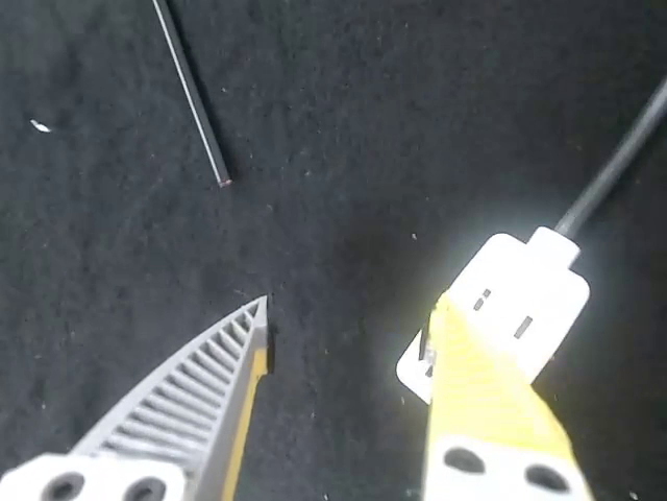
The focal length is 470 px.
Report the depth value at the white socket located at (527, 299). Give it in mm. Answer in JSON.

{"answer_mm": 135}

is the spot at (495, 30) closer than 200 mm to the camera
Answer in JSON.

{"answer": true}

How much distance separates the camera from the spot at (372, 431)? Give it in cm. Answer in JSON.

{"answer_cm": 15.6}

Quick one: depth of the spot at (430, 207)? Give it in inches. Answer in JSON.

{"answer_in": 5.9}

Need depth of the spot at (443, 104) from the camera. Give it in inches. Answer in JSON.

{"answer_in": 5.8}

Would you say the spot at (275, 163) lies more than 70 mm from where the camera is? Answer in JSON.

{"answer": true}

